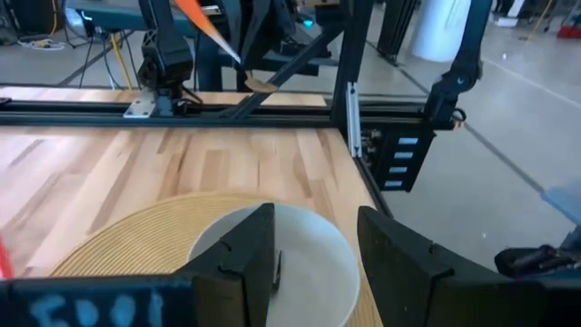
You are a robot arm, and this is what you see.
**Question:** Quick one: depth of pixel x=353, y=202? Tell me briefly.
**Answer:** Somewhere near 1.6 feet.

**Question:** Is pixel x=500, y=152 in front of pixel x=202, y=244, as seen from the camera? (yes/no)
**Answer:** No.

**Question:** I'm wondering how far pixel x=14, y=118 is from pixel x=353, y=202. Tell me briefly.
**Answer:** The distance is about 2.2 feet.

**Question:** I'd like the distance from the camera to pixel x=483, y=104. Tell me briefly.
**Answer:** Roughly 10.3 feet.

**Question:** Pixel x=381, y=72 nearer to the lens than pixel x=565, y=164? (yes/no)
**Answer:** No.

**Question:** distance camera pixel x=14, y=118
Tell me briefly.
**Answer:** The camera is 1.9 feet from pixel x=14, y=118.

**Question:** distance from pixel x=381, y=72 to pixel x=483, y=104? Tell me briefly.
**Answer:** Best guess: 3.9 feet.

